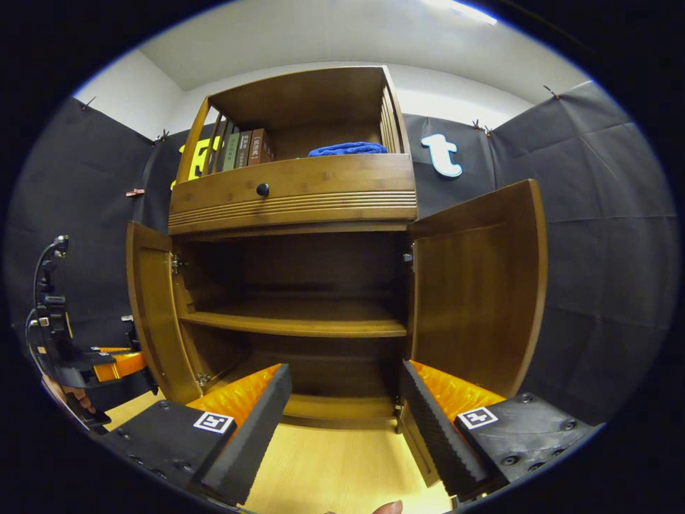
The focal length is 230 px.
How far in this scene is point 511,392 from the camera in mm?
113

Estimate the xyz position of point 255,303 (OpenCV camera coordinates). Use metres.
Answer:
(-0.274, 0.167, 0.673)

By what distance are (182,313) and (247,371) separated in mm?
359

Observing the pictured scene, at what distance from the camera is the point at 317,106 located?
65.3 cm

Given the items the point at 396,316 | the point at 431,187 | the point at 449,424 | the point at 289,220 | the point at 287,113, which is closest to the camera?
the point at 449,424

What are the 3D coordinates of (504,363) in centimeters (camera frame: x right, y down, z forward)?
(13.3, 9.8, 13.3)

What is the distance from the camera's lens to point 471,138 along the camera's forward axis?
1.02 meters

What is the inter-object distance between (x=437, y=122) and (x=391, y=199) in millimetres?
1096

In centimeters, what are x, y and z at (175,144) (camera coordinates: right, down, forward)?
(-90.0, -70.1, 85.0)

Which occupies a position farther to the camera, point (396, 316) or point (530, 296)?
point (396, 316)

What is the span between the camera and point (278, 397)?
109mm

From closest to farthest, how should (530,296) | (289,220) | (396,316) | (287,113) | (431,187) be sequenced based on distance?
(530,296)
(289,220)
(396,316)
(287,113)
(431,187)

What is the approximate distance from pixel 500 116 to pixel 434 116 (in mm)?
553

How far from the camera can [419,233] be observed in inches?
13.94

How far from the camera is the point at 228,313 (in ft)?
1.79

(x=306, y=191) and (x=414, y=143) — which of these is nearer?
(x=306, y=191)

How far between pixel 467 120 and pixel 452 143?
34.0 cm

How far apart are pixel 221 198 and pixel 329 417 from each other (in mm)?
650

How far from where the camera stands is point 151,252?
0.37 m

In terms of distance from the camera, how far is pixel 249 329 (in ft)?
1.46

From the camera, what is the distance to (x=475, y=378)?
0.17m

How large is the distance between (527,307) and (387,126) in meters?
0.70

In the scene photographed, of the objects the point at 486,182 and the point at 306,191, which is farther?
the point at 486,182
